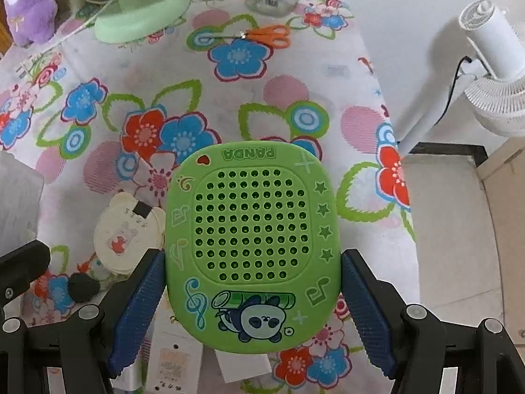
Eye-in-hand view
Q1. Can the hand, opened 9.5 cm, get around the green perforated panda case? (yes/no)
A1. Yes.

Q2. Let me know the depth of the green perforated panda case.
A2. Approx. 11.2 cm.

